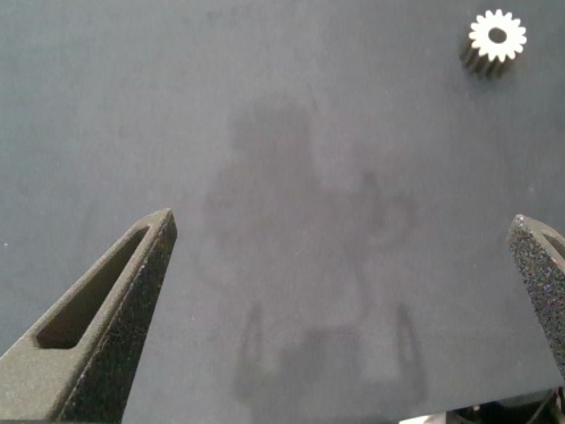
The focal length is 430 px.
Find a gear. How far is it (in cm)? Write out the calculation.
Pixel: (494, 47)
Opposite edges: (471, 26), (513, 60)
Span in pixels = √((513 - 471)² + (60 - 26)²) = 54 px
True span ≈ 4.2 cm
Distance from the camera = focal length · true span / span in pixels = 430 · 4.2 / 54 = 33.4 cm
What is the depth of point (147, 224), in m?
0.113
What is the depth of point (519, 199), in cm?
33.1
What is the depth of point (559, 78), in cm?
34.8
